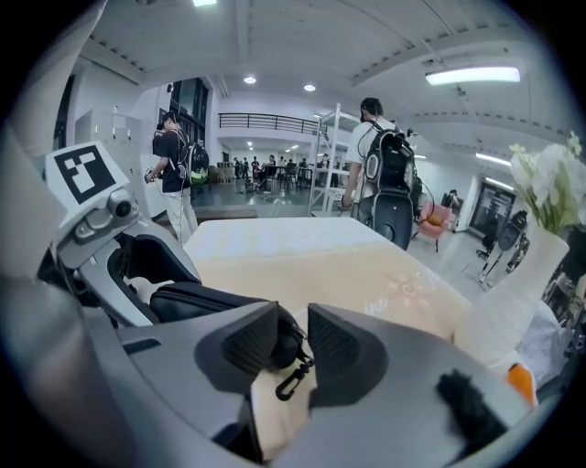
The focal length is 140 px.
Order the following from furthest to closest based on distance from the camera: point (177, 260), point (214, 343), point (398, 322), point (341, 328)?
point (398, 322)
point (177, 260)
point (341, 328)
point (214, 343)

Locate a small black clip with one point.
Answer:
(290, 377)

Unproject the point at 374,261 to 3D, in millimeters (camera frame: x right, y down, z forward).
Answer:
(189, 66, 300)

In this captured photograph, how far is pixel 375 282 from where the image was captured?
0.778ft

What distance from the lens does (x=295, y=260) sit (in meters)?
0.285

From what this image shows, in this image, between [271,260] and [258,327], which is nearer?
[258,327]

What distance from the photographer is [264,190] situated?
358.6 cm

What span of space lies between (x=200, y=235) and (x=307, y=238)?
0.304 m

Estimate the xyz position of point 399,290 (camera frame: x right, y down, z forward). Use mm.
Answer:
(201, 108, 218)

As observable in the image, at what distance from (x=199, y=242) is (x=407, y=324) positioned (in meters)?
0.465

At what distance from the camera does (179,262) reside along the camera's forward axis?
0.425 feet

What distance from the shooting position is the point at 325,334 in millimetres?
79

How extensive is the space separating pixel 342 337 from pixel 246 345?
0.054m

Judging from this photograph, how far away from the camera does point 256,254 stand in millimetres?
294

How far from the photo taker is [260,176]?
368.3cm

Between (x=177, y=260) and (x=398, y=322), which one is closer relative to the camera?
(x=177, y=260)

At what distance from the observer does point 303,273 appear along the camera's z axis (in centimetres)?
25.1

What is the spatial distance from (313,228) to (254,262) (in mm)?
236
